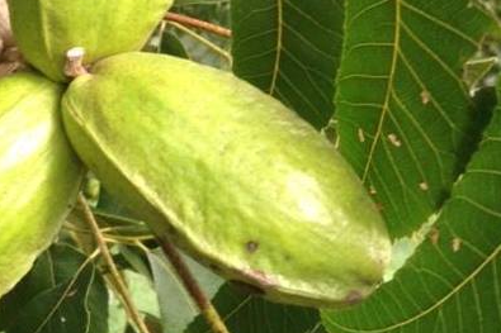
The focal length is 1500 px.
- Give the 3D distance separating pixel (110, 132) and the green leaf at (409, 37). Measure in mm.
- 48 mm.
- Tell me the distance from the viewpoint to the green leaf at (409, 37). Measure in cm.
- 21.8 cm.
